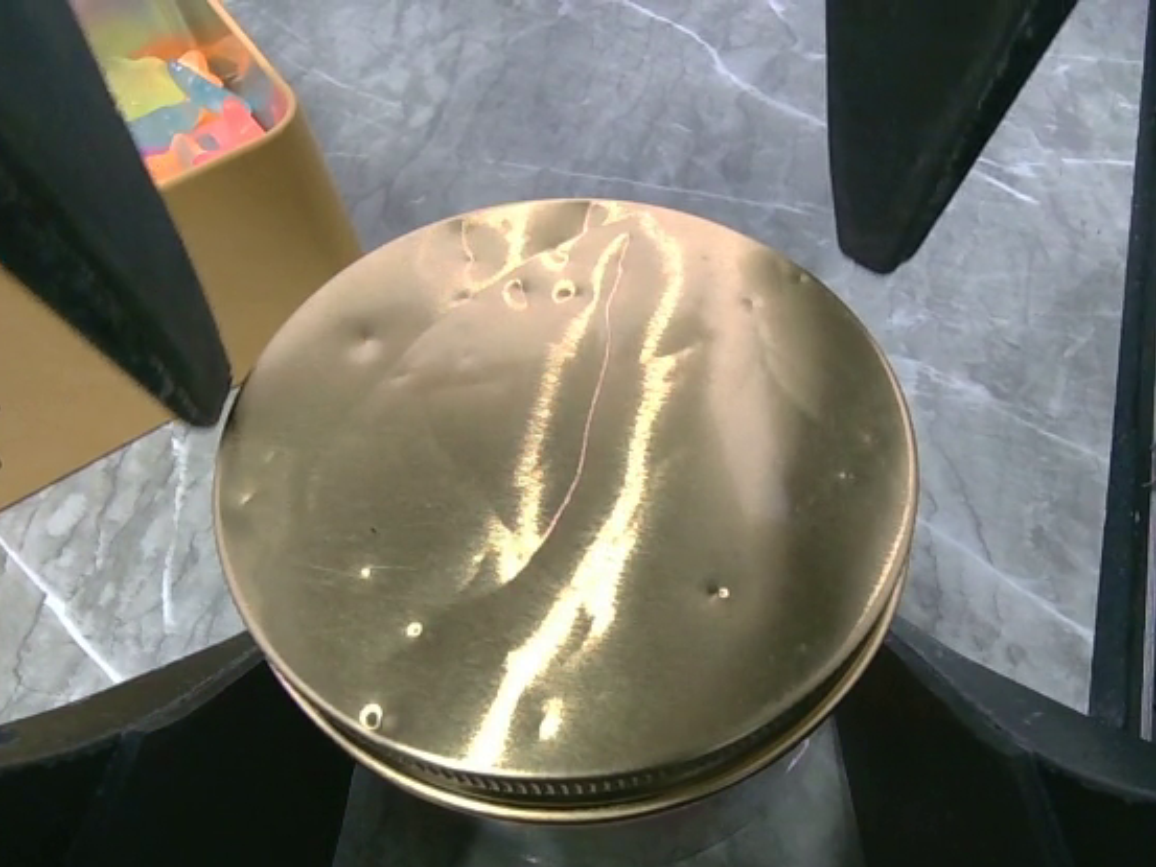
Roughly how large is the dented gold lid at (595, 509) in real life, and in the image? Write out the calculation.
Physical size: about 7.7 cm
Opposite edges: (216, 509), (914, 509)
Size in pixels = 914 - 216 = 698 px
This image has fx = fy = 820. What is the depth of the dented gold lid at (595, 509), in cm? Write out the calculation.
Distance = focal length * physical size / size in pixels = 820 * 7.7 / 698 = 9.0 cm
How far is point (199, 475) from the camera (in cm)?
17.6
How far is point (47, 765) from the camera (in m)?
0.066
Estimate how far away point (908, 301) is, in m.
0.193
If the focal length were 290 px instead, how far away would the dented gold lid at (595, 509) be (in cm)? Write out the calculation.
Distance = focal length * physical size / size in pixels = 290 * 7.7 / 698 = 3.2 cm
